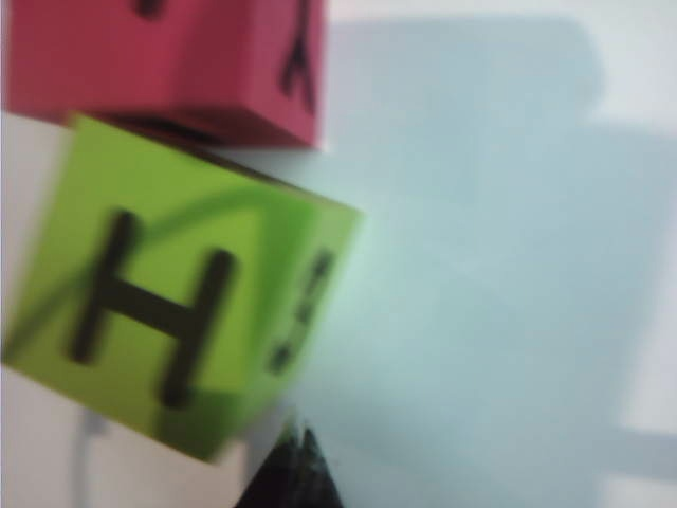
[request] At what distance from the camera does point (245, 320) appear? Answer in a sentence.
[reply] Point (245, 320) has a depth from the camera of 8.9 centimeters.
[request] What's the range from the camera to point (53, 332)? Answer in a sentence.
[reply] Point (53, 332) lies at roughly 9.5 centimeters from the camera.
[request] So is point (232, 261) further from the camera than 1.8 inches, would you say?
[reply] Yes.
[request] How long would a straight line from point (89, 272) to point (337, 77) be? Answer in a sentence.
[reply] The estimated distance from point (337, 77) to point (89, 272) is 7.9 centimeters.
